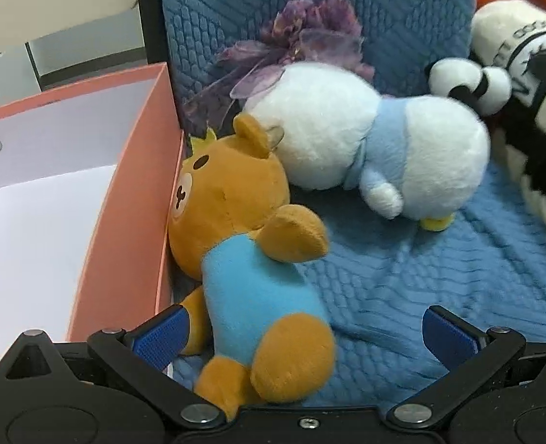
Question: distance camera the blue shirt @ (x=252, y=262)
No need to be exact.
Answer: I'd say 23 cm.

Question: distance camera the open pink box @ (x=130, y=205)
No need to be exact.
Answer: I'd say 24 cm.

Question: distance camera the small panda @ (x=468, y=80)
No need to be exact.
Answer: I'd say 37 cm.

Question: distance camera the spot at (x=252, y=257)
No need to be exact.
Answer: I'd say 24 cm.

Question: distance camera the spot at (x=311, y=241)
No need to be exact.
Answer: I'd say 21 cm.

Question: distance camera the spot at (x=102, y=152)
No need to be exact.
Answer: I'd say 40 cm.

